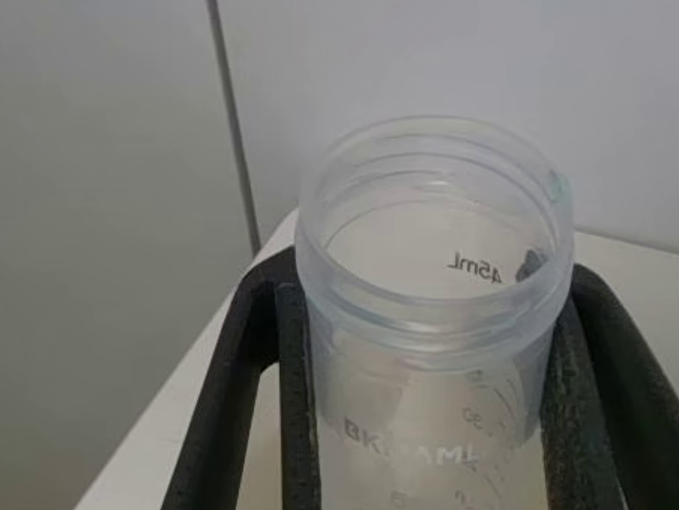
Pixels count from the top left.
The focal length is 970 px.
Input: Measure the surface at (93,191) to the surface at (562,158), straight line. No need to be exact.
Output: around 23 cm
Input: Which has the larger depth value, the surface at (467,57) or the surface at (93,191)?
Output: the surface at (93,191)
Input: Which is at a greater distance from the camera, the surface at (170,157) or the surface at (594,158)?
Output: the surface at (170,157)
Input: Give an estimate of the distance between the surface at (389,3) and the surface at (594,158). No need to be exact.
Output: around 8 cm
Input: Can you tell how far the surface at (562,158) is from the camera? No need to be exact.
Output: around 30 cm
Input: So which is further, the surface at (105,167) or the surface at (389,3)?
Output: the surface at (105,167)
